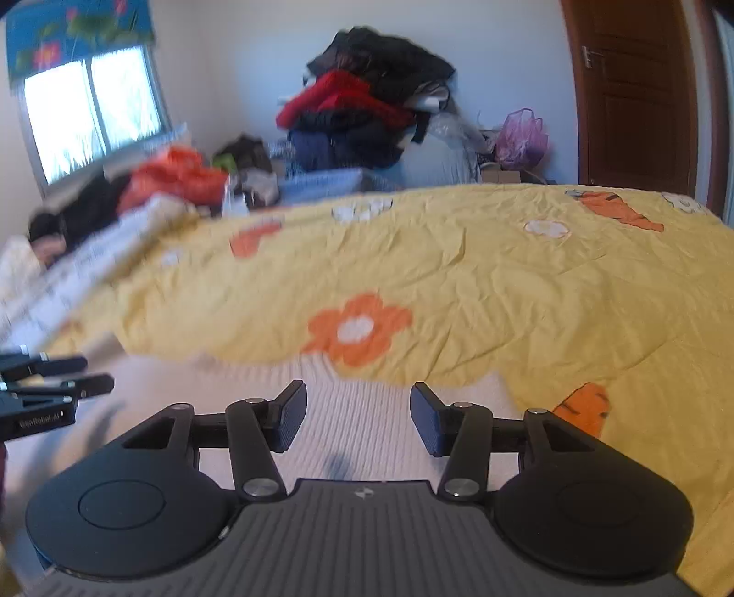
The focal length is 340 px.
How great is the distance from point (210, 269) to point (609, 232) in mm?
551

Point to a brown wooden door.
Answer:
(637,97)

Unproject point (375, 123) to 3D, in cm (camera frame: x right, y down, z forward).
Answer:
(6.0, -84.8, 141.7)

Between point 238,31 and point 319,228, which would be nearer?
point 319,228

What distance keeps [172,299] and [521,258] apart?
445 mm

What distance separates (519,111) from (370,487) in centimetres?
191.2

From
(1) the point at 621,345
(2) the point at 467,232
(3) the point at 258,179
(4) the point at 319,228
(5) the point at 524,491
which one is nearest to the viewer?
(5) the point at 524,491

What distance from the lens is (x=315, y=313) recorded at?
0.332 m

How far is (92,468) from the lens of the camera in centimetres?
4.8

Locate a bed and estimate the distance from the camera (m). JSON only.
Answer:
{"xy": [527, 285], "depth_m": 0.290}

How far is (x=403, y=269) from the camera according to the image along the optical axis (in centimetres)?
36.2

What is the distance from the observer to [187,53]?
187.7 centimetres

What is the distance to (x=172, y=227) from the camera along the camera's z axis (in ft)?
2.174

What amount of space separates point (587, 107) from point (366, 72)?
127.5 cm

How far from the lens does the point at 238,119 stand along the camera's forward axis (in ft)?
7.469

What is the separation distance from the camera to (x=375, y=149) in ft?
4.745

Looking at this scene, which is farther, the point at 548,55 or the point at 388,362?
the point at 548,55

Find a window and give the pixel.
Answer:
(92, 110)

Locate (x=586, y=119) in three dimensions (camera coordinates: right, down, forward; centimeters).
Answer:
(129.2, -109.0, 144.3)

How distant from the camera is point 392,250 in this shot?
1.311 feet
